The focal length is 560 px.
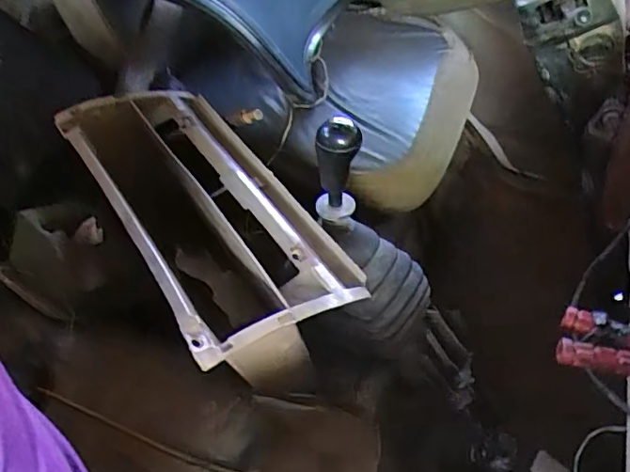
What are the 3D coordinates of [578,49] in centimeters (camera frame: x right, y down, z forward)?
(33.9, -24.0, 71.3)

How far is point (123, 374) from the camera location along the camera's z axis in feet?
1.858

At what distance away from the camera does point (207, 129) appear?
68.9cm

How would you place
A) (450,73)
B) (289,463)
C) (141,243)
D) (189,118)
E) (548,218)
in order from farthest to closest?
(548,218)
(450,73)
(189,118)
(289,463)
(141,243)

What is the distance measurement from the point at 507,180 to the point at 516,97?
0.619ft

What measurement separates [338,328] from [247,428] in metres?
0.150

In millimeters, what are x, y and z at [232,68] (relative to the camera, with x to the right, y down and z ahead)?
(-122, -249, 825)

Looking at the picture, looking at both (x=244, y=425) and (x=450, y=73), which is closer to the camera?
(x=244, y=425)

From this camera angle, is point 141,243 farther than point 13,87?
No

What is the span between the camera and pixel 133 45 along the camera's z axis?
2.439 feet

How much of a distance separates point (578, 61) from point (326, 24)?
0.356 metres

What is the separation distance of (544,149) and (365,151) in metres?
0.757

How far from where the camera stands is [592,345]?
0.497m

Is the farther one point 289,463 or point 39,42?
point 39,42

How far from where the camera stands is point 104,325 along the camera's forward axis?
586mm

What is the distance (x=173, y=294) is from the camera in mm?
505

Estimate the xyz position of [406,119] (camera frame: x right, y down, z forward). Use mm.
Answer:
(126, -160, 766)

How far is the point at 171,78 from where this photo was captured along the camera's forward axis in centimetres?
71.9

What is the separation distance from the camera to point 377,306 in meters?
0.645

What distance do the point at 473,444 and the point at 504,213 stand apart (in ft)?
1.755

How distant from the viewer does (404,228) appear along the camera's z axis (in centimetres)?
95.8

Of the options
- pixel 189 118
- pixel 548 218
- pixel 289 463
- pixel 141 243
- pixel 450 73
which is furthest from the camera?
pixel 548 218

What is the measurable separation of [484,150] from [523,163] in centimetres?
23.3
